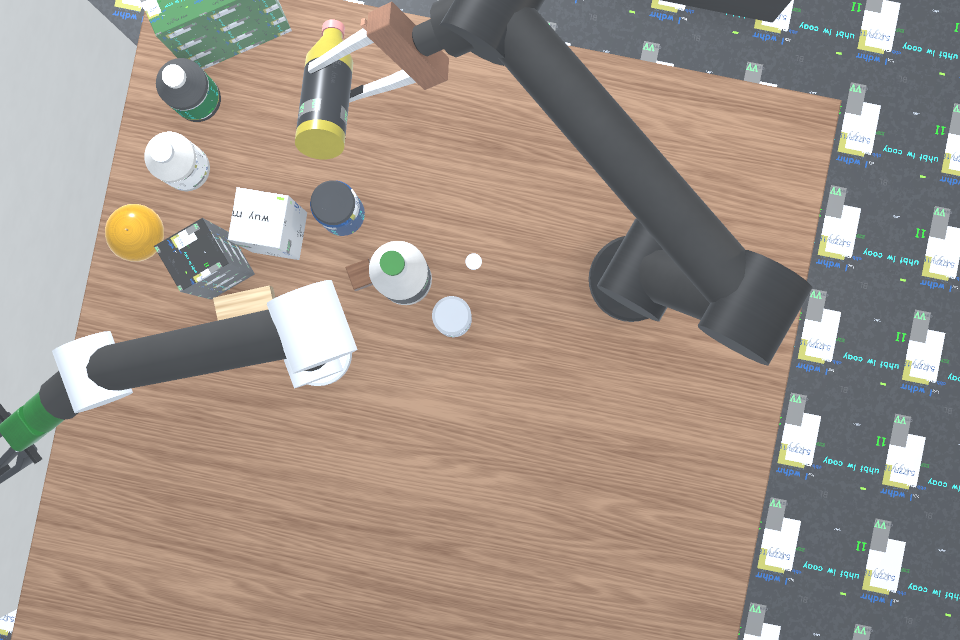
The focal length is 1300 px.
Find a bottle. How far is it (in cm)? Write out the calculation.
Location: (325, 99)
Opposite edges: (302, 86), (349, 92)
Apparent span = sqrt((349 - 302)^2 + (92 - 86)^2) = 47 px
True span ≈ 6.0 cm
Distance = focal length * true span / apparent span = 1300 * 6.0 / 47 = 166.0 cm
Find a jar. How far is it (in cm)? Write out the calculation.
Location: (337, 207)
Opposite edges: (321, 224), (353, 191)
Apparent span = sqrt((353 - 321)^2 + (224 - 191)^2) = 46 px
True span ≈ 6.2 cm
Distance = focal length * true span / apparent span = 1300 * 6.2 / 46 = 175.2 cm
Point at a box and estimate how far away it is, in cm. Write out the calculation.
Location: (267, 223)
Opposite edges: (263, 253), (272, 193)
Apparent span = sqrt((272 - 263)^2 + (253 - 193)^2) = 61 px
True span ≈ 8.3 cm
Distance = focal length * true span / apparent span = 1300 * 8.3 / 61 = 176.9 cm
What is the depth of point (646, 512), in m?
1.875
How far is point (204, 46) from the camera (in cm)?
179.8
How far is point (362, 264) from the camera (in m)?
1.852
